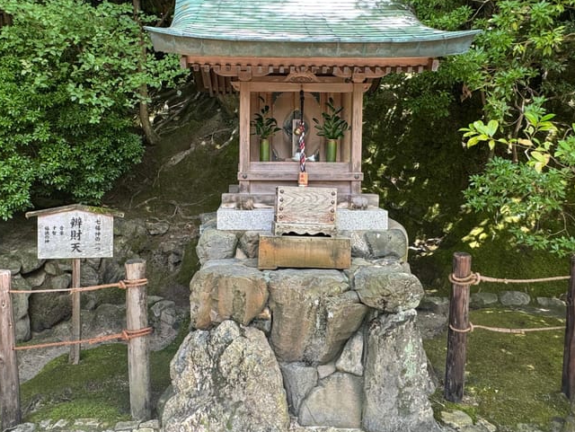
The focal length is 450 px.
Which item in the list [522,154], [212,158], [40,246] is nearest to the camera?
[40,246]

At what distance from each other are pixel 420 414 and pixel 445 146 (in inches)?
207

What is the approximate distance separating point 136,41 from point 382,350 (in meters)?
5.53

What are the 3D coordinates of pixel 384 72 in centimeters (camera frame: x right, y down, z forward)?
(102, -152, 472)

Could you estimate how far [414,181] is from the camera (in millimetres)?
8026

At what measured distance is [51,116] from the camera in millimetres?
6229

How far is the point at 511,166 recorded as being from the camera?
185 inches

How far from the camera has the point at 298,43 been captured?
13.4 ft

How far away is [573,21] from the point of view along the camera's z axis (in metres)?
5.88

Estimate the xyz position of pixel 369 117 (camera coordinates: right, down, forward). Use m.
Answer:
(1.59, -1.93, 8.76)

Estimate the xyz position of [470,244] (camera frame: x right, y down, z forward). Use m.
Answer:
(2.86, 0.44, 7.23)

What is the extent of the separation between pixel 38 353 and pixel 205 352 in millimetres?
3412

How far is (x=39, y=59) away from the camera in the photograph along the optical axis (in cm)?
592

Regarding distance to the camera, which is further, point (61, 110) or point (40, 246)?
point (61, 110)

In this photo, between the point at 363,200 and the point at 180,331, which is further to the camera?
the point at 180,331

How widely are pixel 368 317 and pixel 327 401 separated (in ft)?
2.78

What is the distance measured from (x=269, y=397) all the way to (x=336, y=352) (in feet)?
2.43

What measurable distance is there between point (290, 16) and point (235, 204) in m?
2.18

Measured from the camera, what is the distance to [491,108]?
5.05 metres

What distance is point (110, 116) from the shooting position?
21.3 ft

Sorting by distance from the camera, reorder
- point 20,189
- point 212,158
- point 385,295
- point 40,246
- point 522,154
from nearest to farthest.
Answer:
point 385,295, point 40,246, point 20,189, point 522,154, point 212,158

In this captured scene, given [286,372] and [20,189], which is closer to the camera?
[286,372]

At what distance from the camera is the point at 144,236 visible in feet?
24.5
